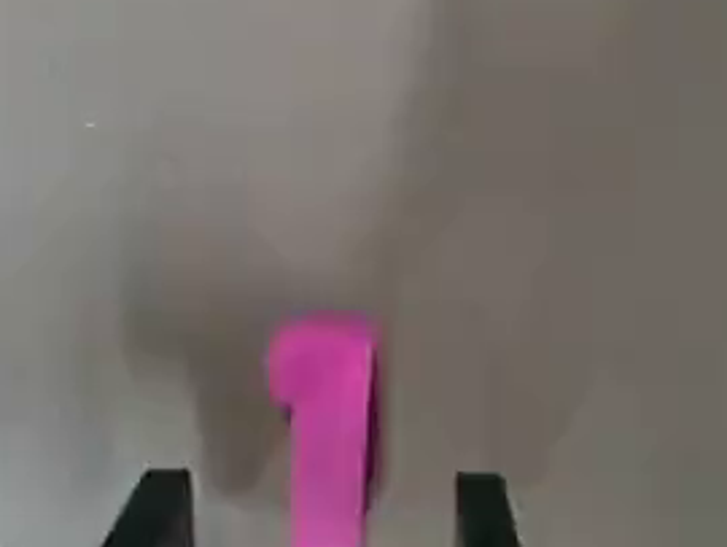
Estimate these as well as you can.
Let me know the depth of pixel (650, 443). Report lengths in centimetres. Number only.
17.1
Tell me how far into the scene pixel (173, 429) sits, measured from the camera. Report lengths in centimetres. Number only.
17.4
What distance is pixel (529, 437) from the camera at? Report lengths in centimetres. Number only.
17.2
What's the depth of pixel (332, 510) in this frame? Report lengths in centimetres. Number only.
16.6
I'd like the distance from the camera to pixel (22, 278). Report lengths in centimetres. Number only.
16.9
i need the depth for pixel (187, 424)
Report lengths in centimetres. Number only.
17.4
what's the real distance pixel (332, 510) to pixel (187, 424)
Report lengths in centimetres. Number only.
2.8
